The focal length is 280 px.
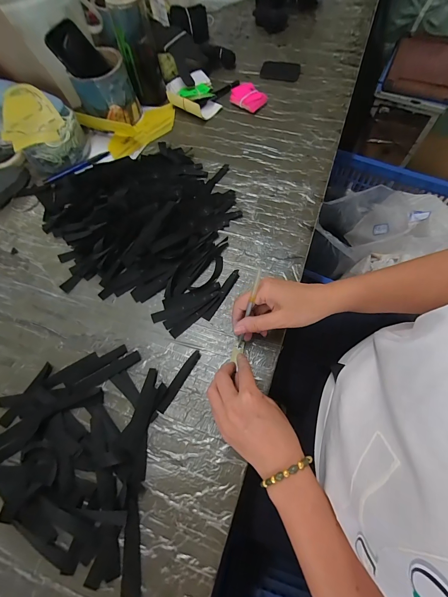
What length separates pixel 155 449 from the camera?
1.134 ft

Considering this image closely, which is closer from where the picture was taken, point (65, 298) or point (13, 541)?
point (13, 541)

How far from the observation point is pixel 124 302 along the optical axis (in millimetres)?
430

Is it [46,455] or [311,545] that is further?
[46,455]

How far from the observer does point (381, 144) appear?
3.596ft

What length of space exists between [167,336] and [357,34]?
86.9cm

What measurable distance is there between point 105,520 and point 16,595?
11.0 centimetres

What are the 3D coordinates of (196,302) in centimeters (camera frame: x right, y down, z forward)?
(-4.1, 0.5, 42.0)

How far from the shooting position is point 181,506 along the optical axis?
318 mm

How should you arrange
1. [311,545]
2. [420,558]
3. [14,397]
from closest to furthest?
[420,558] < [311,545] < [14,397]

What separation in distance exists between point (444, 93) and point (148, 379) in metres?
1.224

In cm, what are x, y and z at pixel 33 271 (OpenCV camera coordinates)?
(-31.7, -4.4, 46.4)

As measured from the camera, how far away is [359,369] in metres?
0.333

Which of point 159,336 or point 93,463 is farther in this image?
point 159,336

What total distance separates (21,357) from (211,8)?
0.968 m

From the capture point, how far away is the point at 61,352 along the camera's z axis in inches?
15.92

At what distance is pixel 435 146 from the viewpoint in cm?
131.5

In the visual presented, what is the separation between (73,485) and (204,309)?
267mm

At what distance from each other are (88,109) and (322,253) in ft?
1.870

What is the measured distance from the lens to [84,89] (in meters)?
0.522

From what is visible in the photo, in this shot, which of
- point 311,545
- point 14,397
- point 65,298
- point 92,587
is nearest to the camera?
point 311,545

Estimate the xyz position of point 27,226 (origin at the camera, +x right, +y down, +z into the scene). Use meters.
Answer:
(-0.353, -0.130, 0.502)

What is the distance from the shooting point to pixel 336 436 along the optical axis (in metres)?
0.300
